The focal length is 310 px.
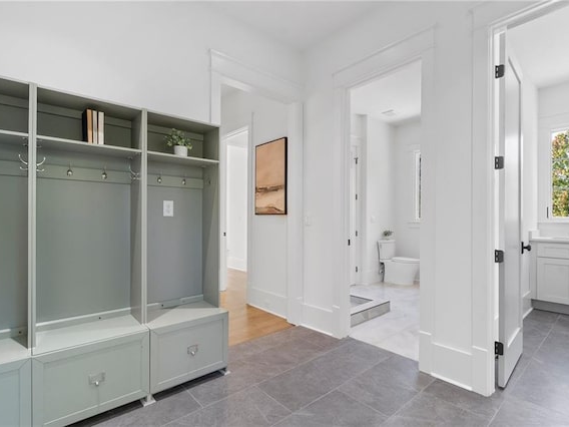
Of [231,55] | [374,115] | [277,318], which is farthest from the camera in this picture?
[374,115]

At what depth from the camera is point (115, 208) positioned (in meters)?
2.27

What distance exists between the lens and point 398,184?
19.9 ft

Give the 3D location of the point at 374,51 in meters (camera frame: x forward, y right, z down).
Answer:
(2.78, 0.81, -1.45)

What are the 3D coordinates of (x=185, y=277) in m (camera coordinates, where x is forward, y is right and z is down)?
(2.61, -0.82, 0.53)

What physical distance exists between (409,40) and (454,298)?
205 cm

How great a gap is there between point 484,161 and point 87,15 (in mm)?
2871

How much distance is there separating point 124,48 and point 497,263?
3.06 meters

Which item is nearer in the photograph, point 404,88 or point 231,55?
point 231,55

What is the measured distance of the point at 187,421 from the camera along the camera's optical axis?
1830 millimetres

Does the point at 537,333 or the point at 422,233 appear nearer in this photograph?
the point at 422,233

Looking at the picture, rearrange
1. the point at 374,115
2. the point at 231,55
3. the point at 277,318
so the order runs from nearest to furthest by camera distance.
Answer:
the point at 231,55
the point at 277,318
the point at 374,115

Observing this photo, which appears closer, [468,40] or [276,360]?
[468,40]

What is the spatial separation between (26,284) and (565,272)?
5.29m

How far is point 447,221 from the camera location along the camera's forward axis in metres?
2.27

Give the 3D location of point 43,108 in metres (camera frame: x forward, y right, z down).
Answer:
(2.01, -1.52, -0.66)

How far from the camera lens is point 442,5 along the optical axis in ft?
7.58

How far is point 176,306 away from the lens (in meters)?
2.50

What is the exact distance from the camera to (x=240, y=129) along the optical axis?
4496 millimetres

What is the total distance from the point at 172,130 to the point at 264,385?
1.99 meters

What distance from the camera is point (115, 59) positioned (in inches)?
89.6

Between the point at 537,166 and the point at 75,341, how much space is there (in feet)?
18.3

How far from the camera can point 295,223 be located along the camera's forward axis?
3.48 m
